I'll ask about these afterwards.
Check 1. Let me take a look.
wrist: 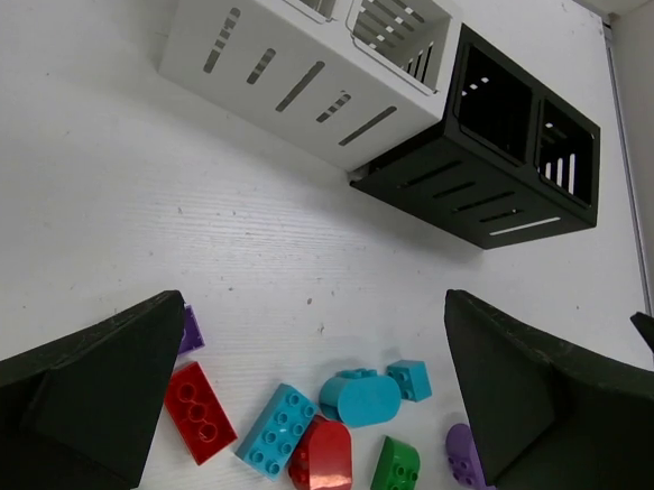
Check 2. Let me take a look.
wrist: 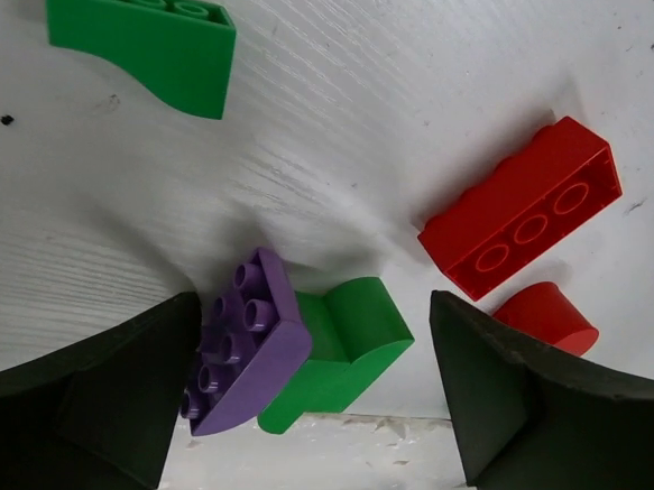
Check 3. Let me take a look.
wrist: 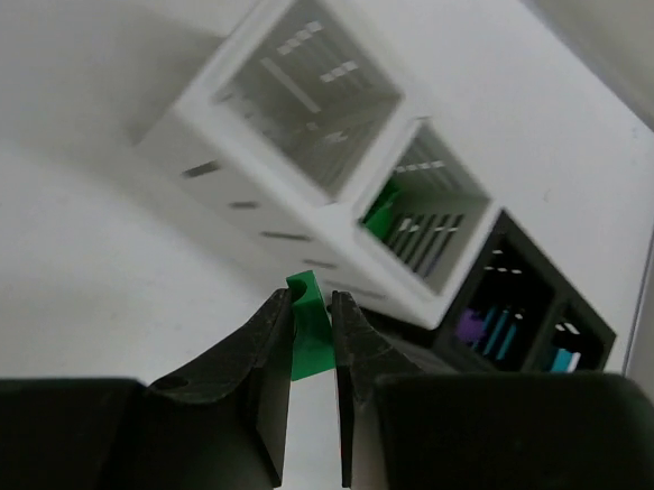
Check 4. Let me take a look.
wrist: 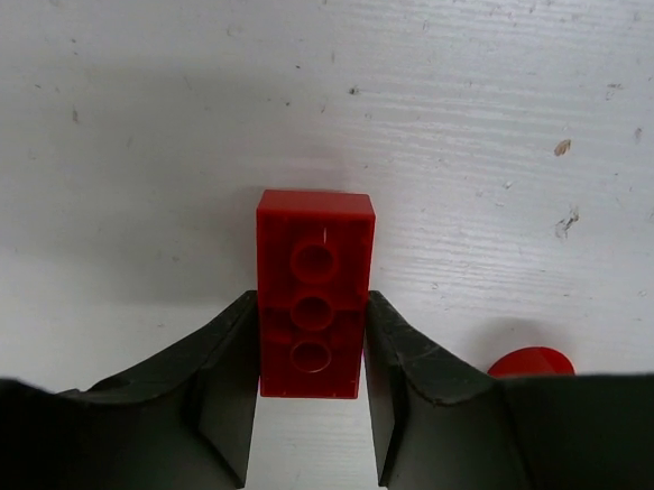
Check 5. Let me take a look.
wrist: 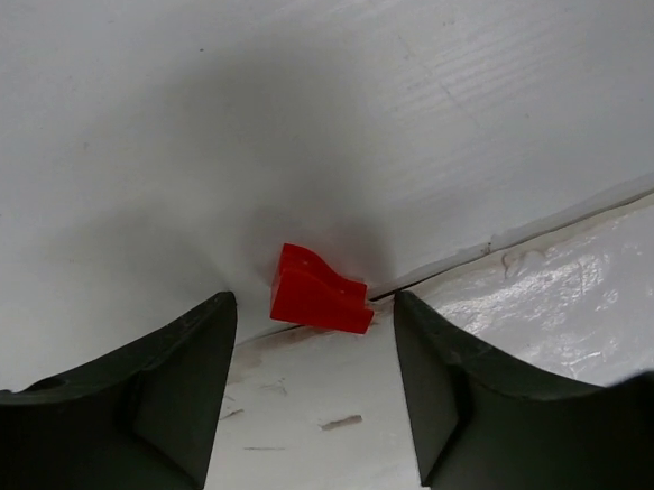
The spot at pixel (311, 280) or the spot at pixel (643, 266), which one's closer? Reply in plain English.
The spot at pixel (311, 280).

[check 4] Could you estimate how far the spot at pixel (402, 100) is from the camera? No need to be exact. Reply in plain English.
The camera is 134 millimeters from the spot at pixel (402, 100).

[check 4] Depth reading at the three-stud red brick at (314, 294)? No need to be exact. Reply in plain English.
The camera is 127 millimeters from the three-stud red brick at (314, 294).

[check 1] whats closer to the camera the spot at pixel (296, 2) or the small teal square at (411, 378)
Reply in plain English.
The spot at pixel (296, 2) is closest.

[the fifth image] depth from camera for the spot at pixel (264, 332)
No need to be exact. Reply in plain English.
Looks like 161 millimeters.

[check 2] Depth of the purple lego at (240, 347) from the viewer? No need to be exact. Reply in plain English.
I'd estimate 127 millimeters.

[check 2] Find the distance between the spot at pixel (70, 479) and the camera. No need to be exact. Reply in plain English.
Estimated at 78 millimeters.

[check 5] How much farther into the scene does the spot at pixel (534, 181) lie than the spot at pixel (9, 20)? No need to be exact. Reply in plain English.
About 36 millimeters.

